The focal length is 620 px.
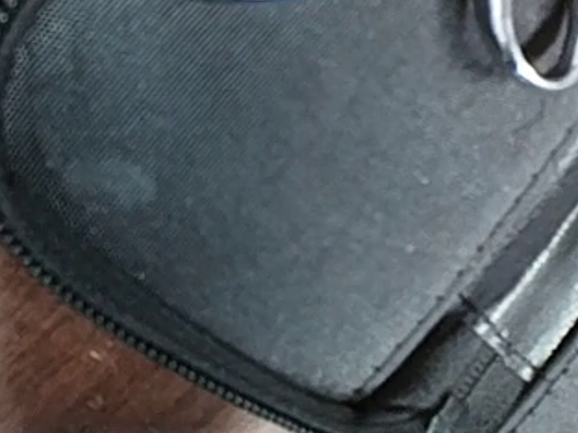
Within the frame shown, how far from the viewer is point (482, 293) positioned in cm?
11.1

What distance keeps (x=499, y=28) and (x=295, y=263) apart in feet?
0.161

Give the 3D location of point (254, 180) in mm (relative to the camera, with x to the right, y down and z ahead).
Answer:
(-5, -5, 89)

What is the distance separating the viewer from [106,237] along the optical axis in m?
0.084

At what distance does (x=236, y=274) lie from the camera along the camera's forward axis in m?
0.093

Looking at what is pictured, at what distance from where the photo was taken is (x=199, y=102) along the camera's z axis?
0.083 m

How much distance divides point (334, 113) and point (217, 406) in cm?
5.4

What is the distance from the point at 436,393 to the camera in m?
0.113

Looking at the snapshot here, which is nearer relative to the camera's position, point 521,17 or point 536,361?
point 521,17

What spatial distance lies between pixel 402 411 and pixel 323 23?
0.071 meters

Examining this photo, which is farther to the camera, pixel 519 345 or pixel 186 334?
pixel 519 345

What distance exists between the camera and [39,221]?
7.8cm

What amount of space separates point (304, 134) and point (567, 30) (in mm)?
52

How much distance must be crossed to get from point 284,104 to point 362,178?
0.018m

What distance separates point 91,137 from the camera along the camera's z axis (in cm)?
7.9

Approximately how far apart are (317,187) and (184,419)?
47 millimetres

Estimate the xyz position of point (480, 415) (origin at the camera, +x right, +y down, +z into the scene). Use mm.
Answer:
(39, 40, 118)

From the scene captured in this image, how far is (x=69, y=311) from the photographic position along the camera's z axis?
0.292 feet

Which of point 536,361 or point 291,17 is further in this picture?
point 536,361

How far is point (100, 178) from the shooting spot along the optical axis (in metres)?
0.081

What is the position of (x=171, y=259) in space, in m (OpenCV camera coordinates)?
(-0.017, 0.006, 0.089)
